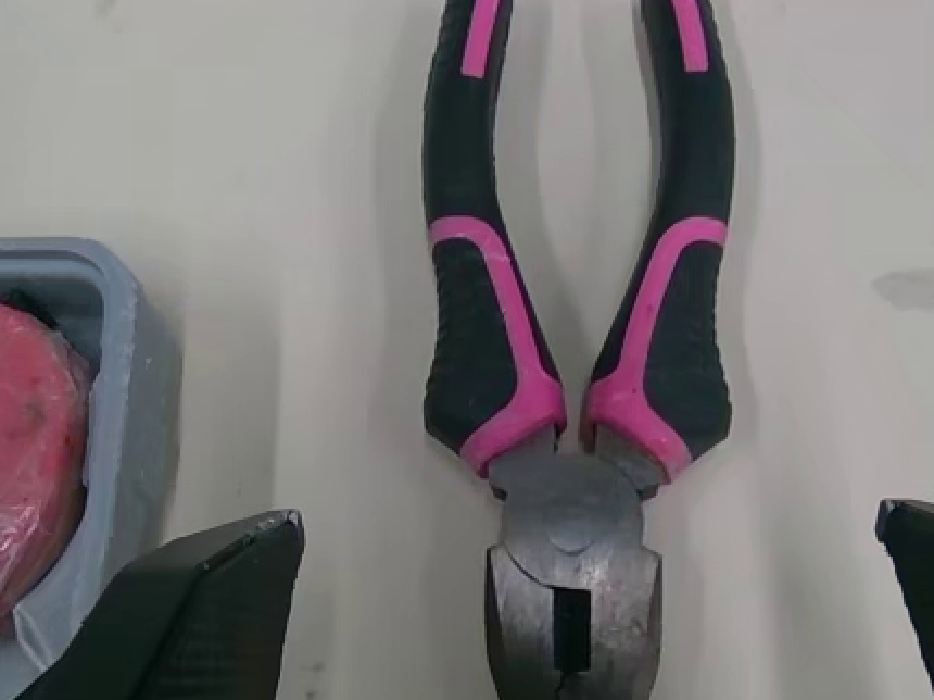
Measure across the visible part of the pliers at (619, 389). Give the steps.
True size ≈ 5.0 cm
Endpoints: (426, 389), (726, 389)
Size in the image = 726 - 426 = 300 px
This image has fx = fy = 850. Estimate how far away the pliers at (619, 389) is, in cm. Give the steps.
Depth = focal length · true size / size in the image = 850 · 5.0 / 300 = 14.2 cm
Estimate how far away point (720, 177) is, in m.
0.152
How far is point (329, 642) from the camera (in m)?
0.146
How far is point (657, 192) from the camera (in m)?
0.170
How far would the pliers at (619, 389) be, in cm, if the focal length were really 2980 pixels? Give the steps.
Depth = focal length · true size / size in the image = 2980 · 5.0 / 300 = 49.7 cm
